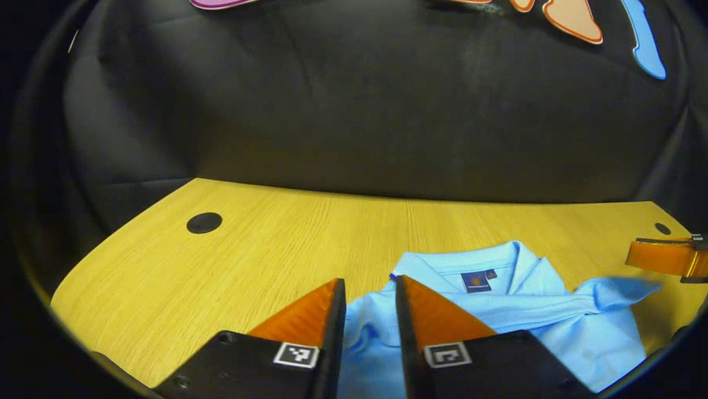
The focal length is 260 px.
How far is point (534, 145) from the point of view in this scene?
11.23 inches

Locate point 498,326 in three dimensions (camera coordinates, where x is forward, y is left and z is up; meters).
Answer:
(0.149, -0.108, -0.116)

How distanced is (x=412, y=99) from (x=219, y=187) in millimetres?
344

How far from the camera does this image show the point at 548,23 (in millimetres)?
181

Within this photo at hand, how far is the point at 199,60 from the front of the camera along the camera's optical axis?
29.1 cm

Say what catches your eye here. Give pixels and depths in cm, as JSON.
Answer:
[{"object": "wooden table", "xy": [250, 256], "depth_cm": 24.8}, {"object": "light blue polo shirt", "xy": [541, 315], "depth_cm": 14.7}]

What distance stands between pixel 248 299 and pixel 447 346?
185 mm

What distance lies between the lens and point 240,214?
32.0cm

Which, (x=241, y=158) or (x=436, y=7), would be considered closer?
(x=436, y=7)

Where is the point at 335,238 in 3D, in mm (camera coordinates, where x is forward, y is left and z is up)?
(282, 21, -50)

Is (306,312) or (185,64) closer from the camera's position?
(306,312)

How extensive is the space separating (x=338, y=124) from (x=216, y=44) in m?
0.25

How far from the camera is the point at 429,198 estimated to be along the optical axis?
35.8 centimetres

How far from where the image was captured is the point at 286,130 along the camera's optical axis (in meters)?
0.33

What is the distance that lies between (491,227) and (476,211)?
42 millimetres

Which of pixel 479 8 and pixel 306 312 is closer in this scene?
pixel 306 312

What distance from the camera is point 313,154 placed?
34.6 cm

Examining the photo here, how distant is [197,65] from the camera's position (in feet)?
0.97
